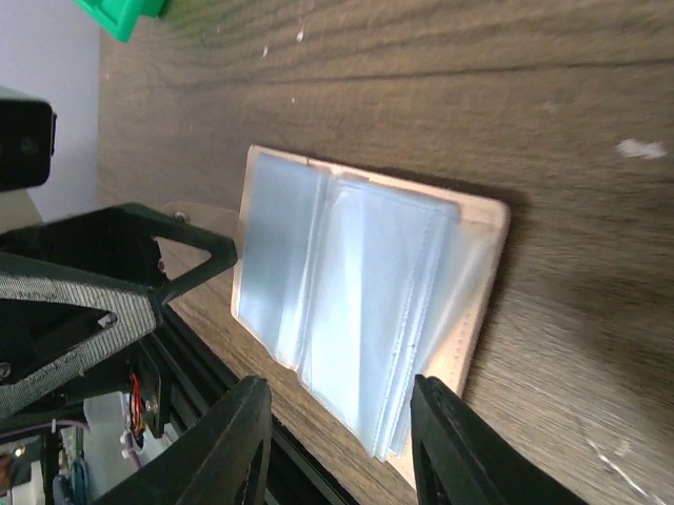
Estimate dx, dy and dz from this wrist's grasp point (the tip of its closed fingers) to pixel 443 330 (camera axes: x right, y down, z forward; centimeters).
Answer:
(3.5, -0.8, 4.2)

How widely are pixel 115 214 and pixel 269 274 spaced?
97mm

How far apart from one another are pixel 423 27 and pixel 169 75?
0.888 feet

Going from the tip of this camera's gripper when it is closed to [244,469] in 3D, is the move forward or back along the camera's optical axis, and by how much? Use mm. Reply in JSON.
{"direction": "back", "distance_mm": 25}

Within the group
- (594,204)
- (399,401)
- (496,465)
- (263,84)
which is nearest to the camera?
(496,465)

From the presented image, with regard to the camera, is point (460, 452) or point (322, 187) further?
point (322, 187)

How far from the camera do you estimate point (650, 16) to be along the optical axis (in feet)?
0.31

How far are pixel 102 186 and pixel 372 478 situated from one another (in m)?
0.53

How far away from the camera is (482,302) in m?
0.13

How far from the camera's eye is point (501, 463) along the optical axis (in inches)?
2.26

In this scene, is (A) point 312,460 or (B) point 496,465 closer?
(B) point 496,465

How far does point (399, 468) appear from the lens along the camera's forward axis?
0.506 ft

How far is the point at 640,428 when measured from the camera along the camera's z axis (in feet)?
0.32

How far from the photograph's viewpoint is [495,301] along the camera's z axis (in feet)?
0.42

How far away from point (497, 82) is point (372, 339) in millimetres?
100

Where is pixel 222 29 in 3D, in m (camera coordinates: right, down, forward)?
(-0.073, -0.144, 0.264)

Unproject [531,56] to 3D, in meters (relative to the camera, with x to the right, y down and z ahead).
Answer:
(0.056, -0.056, 0.116)

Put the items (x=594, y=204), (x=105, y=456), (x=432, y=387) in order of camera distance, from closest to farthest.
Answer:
(x=432, y=387) → (x=594, y=204) → (x=105, y=456)

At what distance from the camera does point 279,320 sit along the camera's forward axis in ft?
0.70

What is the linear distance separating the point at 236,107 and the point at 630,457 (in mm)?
246

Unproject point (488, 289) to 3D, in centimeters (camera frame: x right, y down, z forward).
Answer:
(4.7, 1.1, 12.5)

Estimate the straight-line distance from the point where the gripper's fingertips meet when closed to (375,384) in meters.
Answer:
0.07

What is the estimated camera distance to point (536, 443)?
11.8cm

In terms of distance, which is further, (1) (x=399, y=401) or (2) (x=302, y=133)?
(2) (x=302, y=133)

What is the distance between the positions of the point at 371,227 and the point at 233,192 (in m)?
0.13

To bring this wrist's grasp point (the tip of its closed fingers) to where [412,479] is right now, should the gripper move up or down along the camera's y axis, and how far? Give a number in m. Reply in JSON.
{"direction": "down", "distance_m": 0.049}

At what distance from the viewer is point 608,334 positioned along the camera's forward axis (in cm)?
10.3
